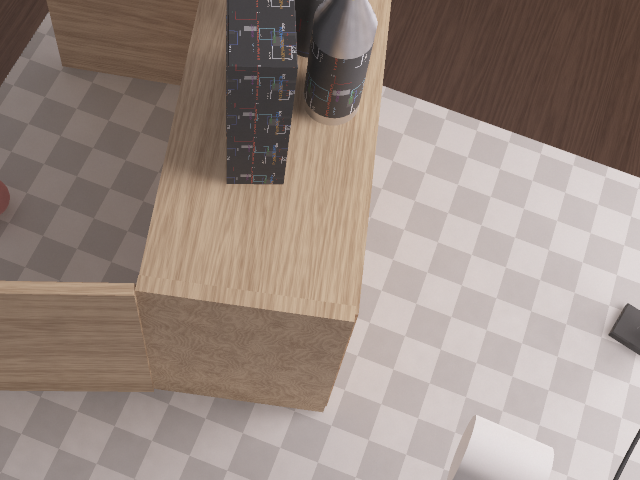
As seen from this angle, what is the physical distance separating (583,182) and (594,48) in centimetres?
143.4

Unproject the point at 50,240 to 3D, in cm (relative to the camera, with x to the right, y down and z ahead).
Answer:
(-37.3, 0.1, 133.8)

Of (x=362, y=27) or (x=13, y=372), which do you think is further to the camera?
(x=13, y=372)

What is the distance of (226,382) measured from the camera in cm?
120.0

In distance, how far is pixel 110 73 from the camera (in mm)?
1463

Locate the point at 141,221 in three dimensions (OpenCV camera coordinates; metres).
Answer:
(-0.252, -0.026, 1.364)

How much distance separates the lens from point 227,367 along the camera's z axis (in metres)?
1.148

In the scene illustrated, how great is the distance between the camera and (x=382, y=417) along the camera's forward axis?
127.1 centimetres

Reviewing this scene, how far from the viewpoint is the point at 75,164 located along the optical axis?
4.573 ft

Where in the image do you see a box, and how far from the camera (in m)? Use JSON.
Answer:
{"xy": [259, 88], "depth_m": 0.876}

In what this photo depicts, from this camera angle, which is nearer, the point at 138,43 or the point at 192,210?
the point at 192,210

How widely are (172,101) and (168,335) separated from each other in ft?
1.638

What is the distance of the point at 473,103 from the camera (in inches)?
103.89

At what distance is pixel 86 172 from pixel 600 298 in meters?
0.758

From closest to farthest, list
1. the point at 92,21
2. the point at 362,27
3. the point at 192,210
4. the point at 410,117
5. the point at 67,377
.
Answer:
the point at 362,27 < the point at 192,210 < the point at 67,377 < the point at 92,21 < the point at 410,117

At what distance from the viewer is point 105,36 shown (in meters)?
1.383

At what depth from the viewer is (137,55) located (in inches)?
55.63

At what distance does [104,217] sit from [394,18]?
62.66 inches
